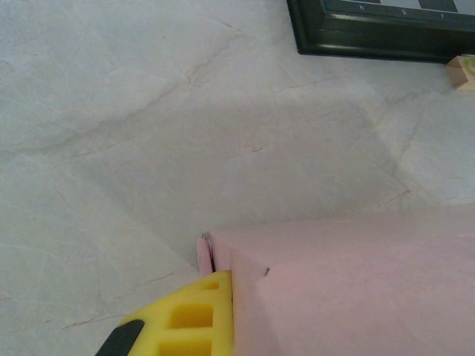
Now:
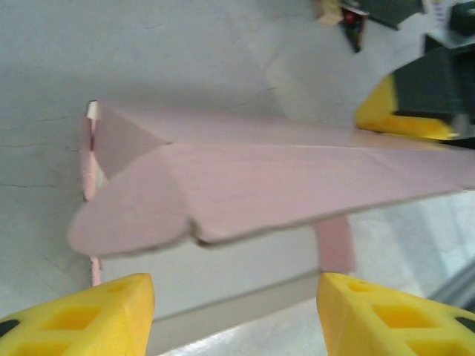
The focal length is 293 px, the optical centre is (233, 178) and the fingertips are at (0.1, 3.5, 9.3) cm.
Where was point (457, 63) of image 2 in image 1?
out of view
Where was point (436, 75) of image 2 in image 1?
out of view
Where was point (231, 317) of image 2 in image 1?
out of view
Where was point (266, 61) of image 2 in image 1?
[395, 156]
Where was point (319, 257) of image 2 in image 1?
out of view
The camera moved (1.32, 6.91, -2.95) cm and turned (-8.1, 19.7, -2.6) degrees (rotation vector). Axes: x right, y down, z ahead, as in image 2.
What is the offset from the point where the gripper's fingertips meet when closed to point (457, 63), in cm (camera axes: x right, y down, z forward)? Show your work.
Same point in image 1: out of view, so can't triangulate
Depth ≈ 18.9 cm
Right of the camera ≈ 14.7 cm
Down from the camera ≈ -7.6 cm
Offset = (right, down, depth) - fingertips = (14.7, -7.6, 18.9) - (0.1, 3.5, 9.3) = (14.6, -11.1, 9.6) cm
Between the fingers? no
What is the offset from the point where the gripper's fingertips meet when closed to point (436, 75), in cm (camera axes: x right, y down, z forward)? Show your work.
Same point in image 1: out of view, so can't triangulate
Depth ≈ 18.3 cm
Right of the camera ≈ 12.9 cm
Down from the camera ≈ -6.6 cm
Offset = (right, down, depth) - fingertips = (12.9, -6.6, 18.3) - (0.1, 3.5, 9.3) = (12.8, -10.1, 9.0) cm
Between the fingers? no
